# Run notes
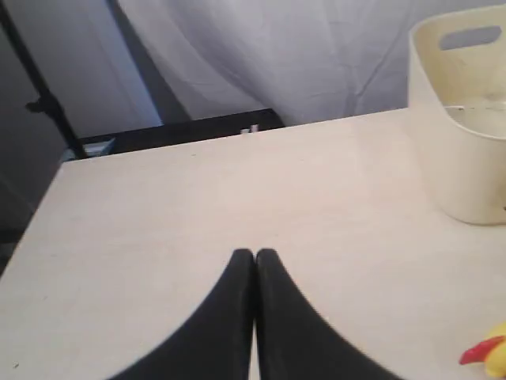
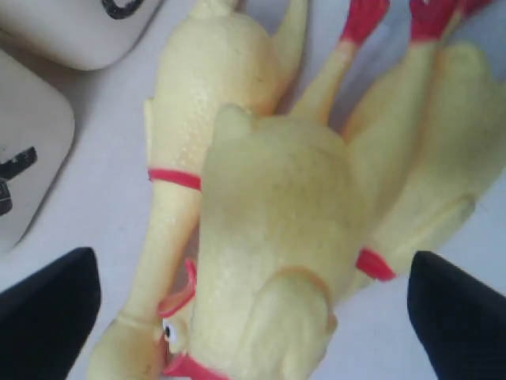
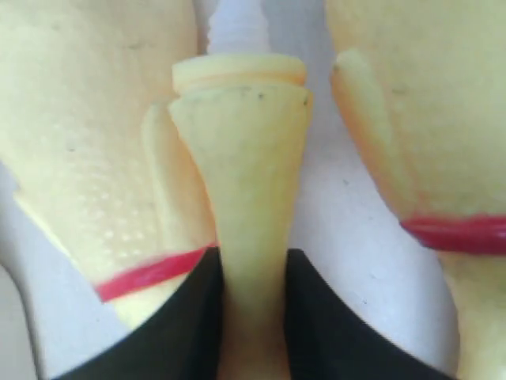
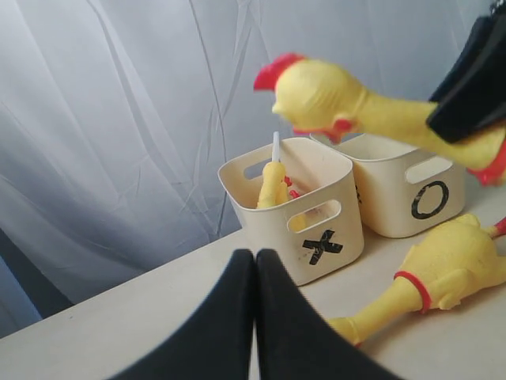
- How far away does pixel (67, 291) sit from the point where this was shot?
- About 0.985 metres
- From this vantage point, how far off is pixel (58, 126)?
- About 0.774 metres
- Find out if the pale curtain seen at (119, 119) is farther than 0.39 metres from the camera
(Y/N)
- Y
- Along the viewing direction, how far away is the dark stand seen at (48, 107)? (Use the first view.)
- About 0.727 metres
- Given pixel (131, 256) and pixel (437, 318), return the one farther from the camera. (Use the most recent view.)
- Pixel (131, 256)
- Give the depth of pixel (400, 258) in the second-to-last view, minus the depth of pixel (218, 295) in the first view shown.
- 0.061 metres
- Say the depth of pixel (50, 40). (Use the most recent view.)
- About 0.714 metres
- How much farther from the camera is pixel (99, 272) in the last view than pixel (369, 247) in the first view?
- 0.529 metres
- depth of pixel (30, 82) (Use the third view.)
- About 0.119 metres
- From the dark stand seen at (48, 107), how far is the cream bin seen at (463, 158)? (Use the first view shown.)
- About 0.686 metres
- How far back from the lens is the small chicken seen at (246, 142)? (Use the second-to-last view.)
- About 0.091 metres
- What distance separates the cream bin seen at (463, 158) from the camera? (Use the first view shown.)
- About 0.380 metres
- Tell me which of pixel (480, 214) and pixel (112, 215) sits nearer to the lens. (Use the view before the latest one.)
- Pixel (480, 214)
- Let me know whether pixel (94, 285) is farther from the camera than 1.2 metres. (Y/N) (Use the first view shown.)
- N
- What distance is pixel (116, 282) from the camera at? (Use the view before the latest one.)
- About 0.129 metres
